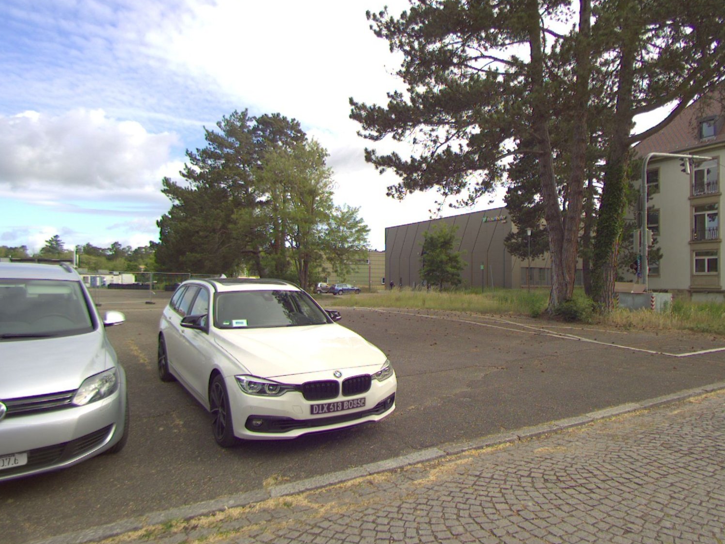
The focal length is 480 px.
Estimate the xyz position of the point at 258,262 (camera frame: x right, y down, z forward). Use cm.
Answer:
(-980, -85, 4509)

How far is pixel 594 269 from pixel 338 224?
29368 millimetres

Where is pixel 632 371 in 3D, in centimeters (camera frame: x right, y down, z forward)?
(447, 157, 775)

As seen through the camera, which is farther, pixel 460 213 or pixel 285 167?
pixel 460 213

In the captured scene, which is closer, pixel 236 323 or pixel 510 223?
pixel 236 323

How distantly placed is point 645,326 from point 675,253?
31.4 meters

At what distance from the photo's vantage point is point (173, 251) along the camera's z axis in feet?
159

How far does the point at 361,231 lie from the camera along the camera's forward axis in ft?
149

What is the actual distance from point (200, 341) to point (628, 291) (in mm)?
17919

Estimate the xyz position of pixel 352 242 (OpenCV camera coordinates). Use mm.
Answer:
(-931, -2528, 43333)

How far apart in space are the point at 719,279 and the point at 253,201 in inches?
1630

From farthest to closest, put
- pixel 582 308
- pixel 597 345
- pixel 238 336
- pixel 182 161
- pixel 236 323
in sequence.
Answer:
1. pixel 182 161
2. pixel 582 308
3. pixel 597 345
4. pixel 236 323
5. pixel 238 336

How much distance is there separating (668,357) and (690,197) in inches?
1436

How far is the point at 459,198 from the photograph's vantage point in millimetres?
22260

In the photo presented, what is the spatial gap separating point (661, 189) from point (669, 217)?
95.5 inches

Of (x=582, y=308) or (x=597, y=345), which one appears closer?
(x=597, y=345)

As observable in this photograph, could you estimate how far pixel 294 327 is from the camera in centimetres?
508

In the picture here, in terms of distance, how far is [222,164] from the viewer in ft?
155

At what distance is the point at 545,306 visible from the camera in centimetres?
1699

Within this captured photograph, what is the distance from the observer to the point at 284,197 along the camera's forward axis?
4529 cm

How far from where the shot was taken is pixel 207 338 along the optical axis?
4.90 metres

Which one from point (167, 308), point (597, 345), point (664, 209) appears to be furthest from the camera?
point (664, 209)

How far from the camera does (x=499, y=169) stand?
14363 mm
